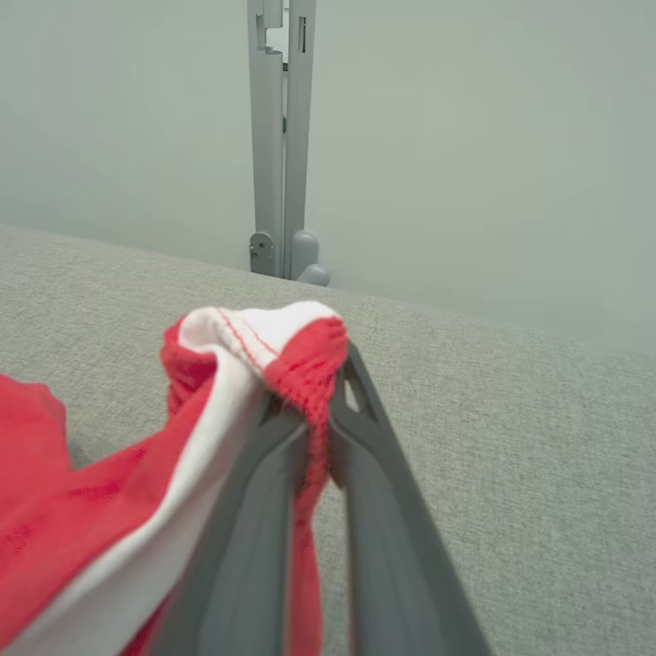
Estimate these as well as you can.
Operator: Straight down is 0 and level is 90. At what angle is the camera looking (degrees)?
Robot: 53°
